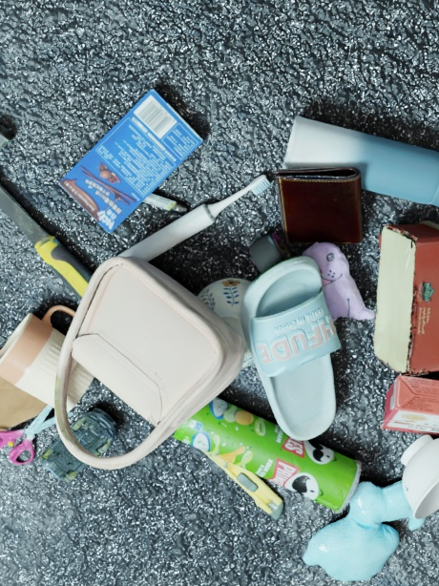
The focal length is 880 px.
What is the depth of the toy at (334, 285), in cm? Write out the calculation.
Opposite edges: (316, 242), (356, 319)
True size ~ 10.5 cm
Size in the image = sqrt((356 - 316)**2 + (319 - 242)**2) = 87 px
Depth = focal length * true size / size in the image = 880 * 10.5 / 87 = 106.2 cm
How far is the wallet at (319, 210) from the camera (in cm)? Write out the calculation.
Opposite edges: (280, 204), (361, 204)
True size ~ 9.4 cm
Size in the image = 361 - 280 = 81 px
Depth = focal length * true size / size in the image = 880 * 9.4 / 81 = 102.1 cm
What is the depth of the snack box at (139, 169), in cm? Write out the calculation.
Opposite edges: (82, 208), (178, 113)
True size ~ 15.8 cm
Size in the image = sqrt((178 - 82)**2 + (208 - 113)**2) = 135 px
Depth = focal length * true size / size in the image = 880 * 15.8 / 135 = 103.0 cm
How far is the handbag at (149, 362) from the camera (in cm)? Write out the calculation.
Opposite edges: (195, 295), (64, 444)
True size ~ 22.7 cm
Size in the image = sqrt((195 - 64)**2 + (444 - 295)**2) = 198 px
Depth = focal length * true size / size in the image = 880 * 22.7 / 198 = 100.9 cm
